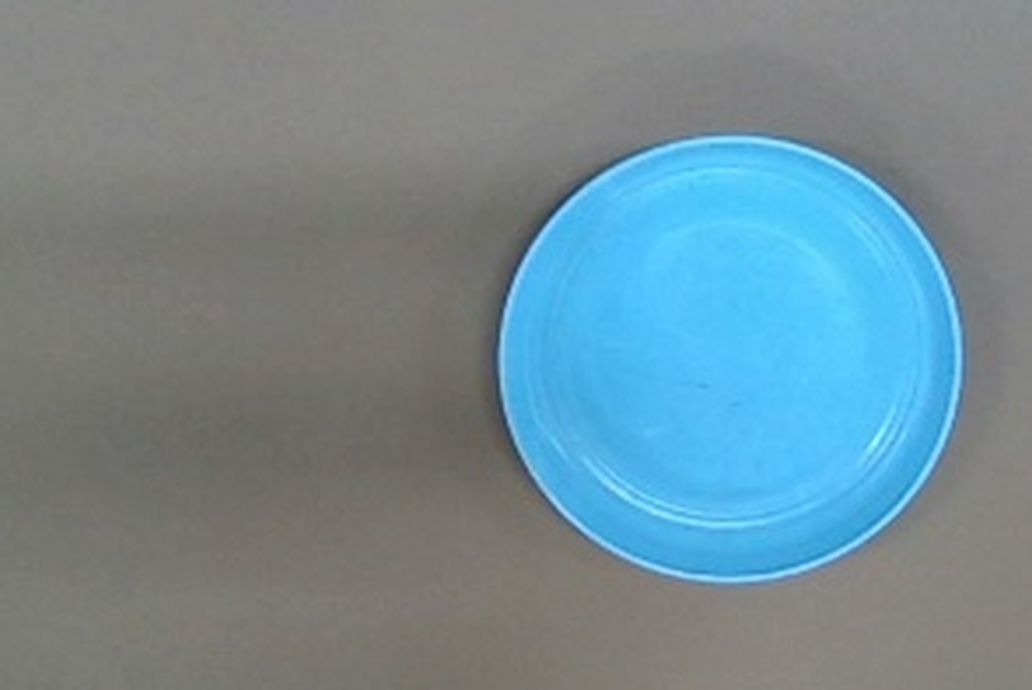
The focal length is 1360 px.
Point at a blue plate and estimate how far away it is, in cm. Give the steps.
Position in the image: (732, 320)
Opposite edges: (502, 359), (960, 359)
Apparent size = 960 - 502 = 458 px
Actual size: about 19.5 cm
Distance = focal length * actual size / apparent size = 1360 * 19.5 / 458 = 57.9 cm
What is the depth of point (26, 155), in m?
0.593
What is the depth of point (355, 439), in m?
0.614
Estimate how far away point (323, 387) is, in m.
0.609
